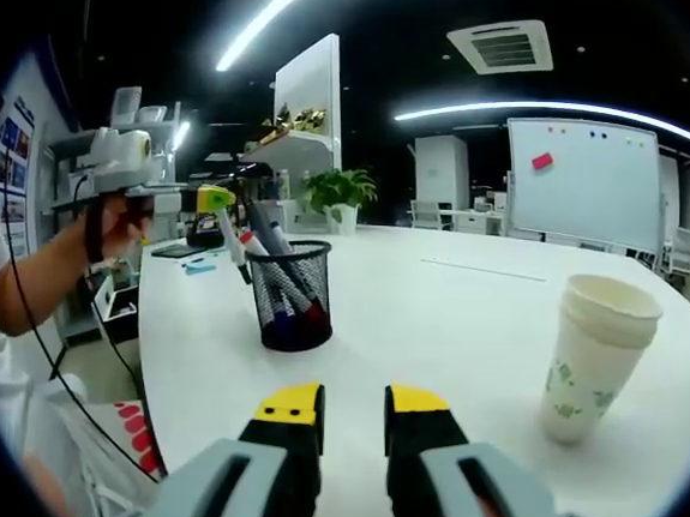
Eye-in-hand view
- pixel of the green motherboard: Not in this picture.
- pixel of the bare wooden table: Not found.
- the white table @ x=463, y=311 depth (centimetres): 30.4
